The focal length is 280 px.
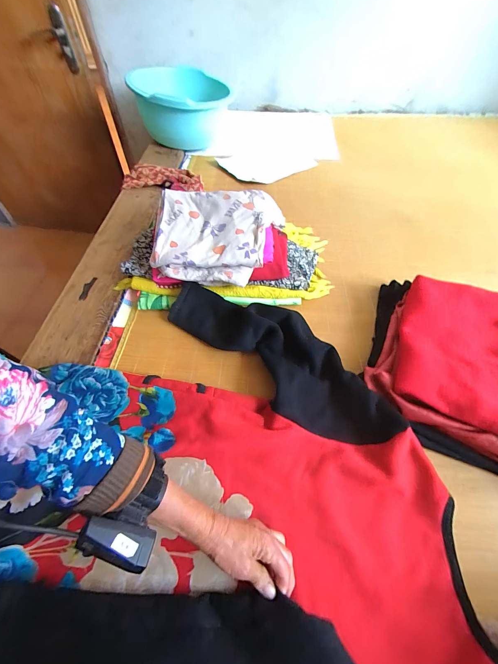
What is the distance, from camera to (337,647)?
0.992ft

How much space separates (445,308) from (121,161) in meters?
1.66

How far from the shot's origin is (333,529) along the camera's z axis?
0.39m

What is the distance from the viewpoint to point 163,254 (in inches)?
21.43

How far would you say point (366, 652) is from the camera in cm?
32.6

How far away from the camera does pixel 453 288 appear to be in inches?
21.83

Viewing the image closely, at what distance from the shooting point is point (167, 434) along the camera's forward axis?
1.444ft

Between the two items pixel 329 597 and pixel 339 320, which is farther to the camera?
pixel 339 320

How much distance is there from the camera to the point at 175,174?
0.83m

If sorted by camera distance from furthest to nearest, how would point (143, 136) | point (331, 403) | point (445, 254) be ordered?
point (143, 136) → point (445, 254) → point (331, 403)

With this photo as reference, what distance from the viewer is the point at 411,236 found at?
753 mm

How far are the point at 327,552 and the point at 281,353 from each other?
0.950 feet

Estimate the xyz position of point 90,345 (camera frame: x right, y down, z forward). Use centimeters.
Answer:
(-30.6, 2.4, 52.3)

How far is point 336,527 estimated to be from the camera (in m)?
0.40

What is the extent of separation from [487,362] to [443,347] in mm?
66

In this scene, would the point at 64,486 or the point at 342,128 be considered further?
the point at 342,128

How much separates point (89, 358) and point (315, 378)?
0.41 metres

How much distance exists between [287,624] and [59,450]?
30.8 centimetres

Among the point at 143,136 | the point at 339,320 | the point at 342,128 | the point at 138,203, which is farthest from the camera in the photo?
the point at 143,136

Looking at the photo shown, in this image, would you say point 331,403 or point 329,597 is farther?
point 331,403

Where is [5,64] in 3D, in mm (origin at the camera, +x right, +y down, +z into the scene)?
(-961, -1054, 1026)

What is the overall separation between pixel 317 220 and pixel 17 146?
1.55 metres

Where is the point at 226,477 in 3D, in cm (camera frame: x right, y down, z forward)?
(-3.5, 21.8, 42.4)
